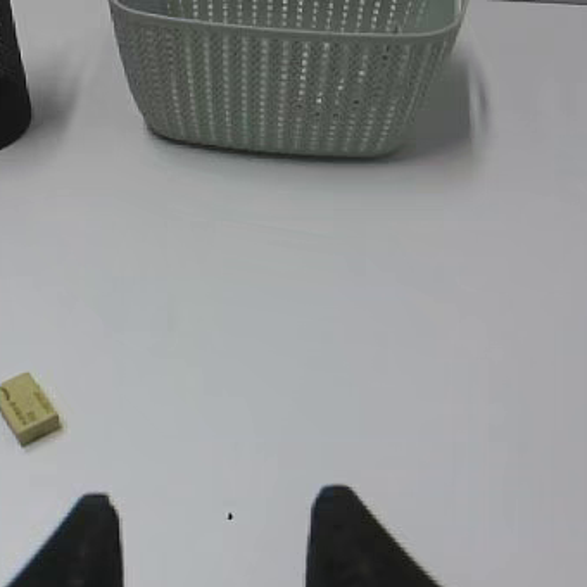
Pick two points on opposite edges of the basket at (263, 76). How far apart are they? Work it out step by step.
Real size ≈ 17.1 cm
Opposite edges: (128, 78), (432, 78)
Apparent size = 432 - 128 = 304 px
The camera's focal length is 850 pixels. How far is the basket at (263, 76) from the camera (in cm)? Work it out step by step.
Distance from the camera = focal length * real size / apparent size = 850 * 17.1 / 304 = 47.8 cm
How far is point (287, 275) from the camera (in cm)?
45.8
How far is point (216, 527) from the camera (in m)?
0.366
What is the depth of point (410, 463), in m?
0.386
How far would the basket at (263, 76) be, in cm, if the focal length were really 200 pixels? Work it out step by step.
Distance from the camera = focal length * real size / apparent size = 200 * 17.1 / 304 = 11.3 cm
